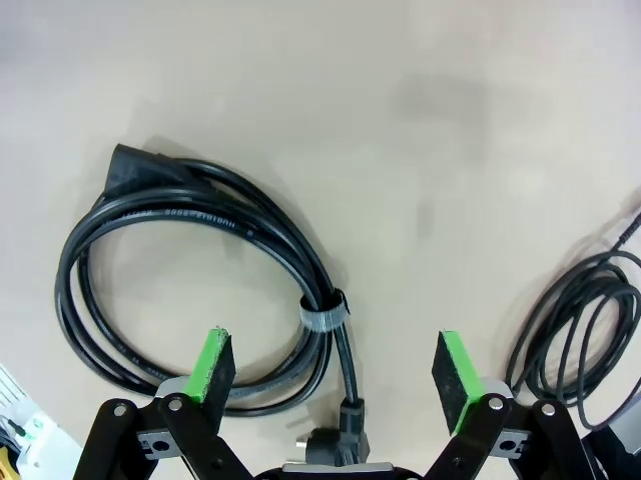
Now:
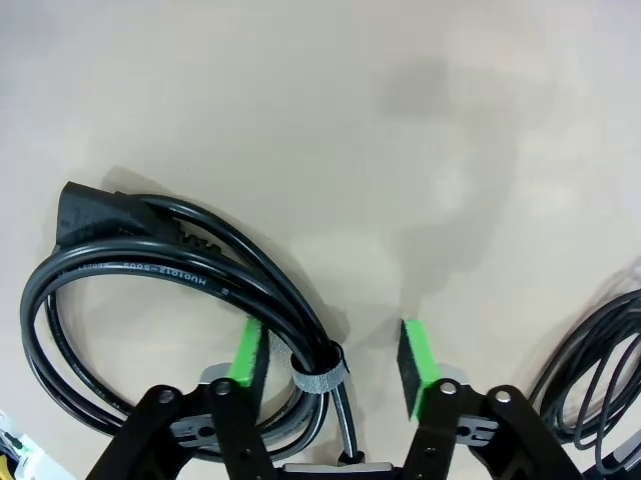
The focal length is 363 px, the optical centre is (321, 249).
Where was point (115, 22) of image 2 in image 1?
[159, 15]
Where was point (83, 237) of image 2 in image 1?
[129, 188]
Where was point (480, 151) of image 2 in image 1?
[456, 126]
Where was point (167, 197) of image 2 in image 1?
[201, 161]
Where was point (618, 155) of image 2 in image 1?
[579, 132]
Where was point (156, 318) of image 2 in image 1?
[182, 269]
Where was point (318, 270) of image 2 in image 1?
[324, 223]
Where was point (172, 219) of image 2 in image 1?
[204, 178]
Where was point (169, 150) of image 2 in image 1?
[203, 121]
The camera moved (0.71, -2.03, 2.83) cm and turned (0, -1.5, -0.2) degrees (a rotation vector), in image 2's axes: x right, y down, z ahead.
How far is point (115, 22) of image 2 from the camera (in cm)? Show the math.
Match in image 1: (159, 15)
Lens distortion: too large to triangulate
Depth ≈ 9.7 cm
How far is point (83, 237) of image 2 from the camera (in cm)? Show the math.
Match in image 1: (129, 188)
Lens distortion: too large to triangulate
Depth ≈ 10.5 cm
